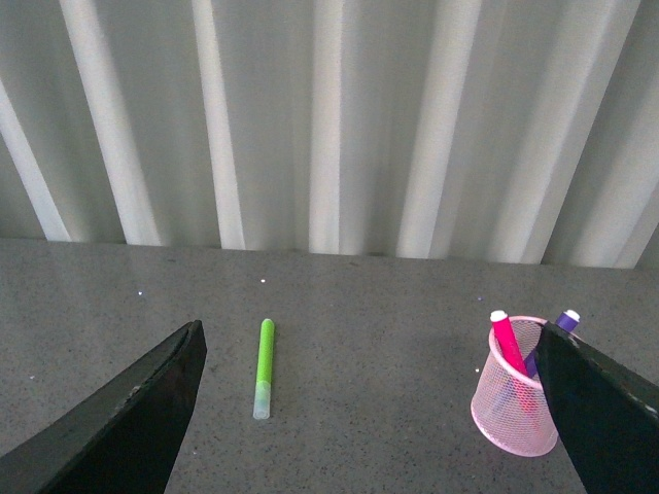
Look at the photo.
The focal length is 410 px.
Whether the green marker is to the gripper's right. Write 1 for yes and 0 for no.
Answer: 0
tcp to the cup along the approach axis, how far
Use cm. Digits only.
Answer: 16.6
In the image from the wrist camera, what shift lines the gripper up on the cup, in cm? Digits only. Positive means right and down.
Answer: 15.3, 22.2
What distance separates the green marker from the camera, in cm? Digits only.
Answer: 44.7
